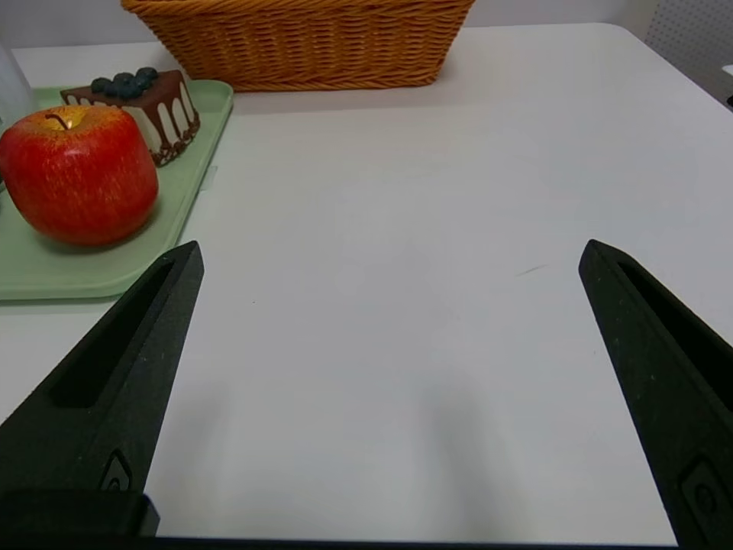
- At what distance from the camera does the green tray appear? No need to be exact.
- 11 inches
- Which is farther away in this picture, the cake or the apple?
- The cake
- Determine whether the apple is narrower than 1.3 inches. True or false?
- False
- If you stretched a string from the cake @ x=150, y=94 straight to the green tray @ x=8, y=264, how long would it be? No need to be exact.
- 6 inches
